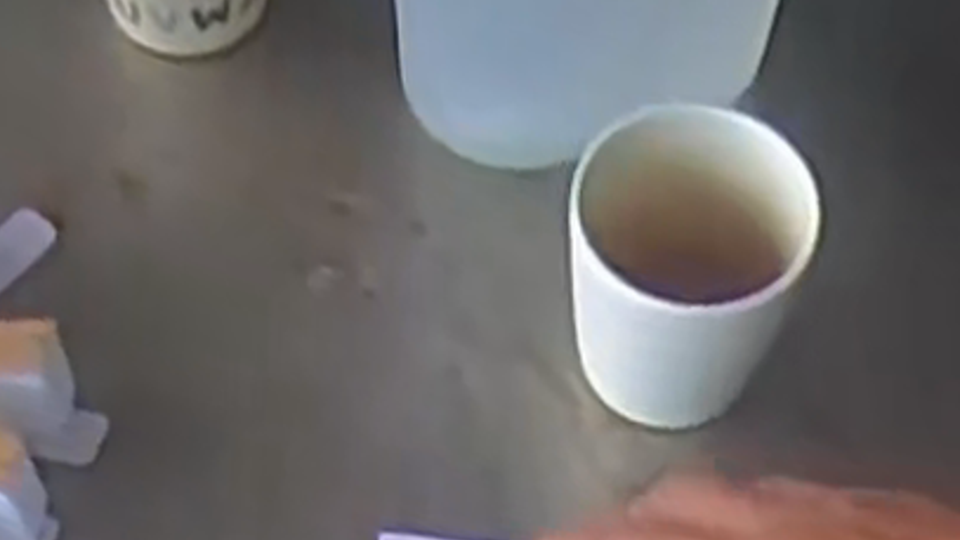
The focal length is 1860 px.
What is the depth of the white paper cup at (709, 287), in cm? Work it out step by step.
Endpoints: (694, 104), (694, 428)
Actual size ~ 10.2 cm
Size in pixels = 428 - 104 = 324 px
Depth = focal length * actual size / size in pixels = 1860 * 10.2 / 324 = 58.6 cm
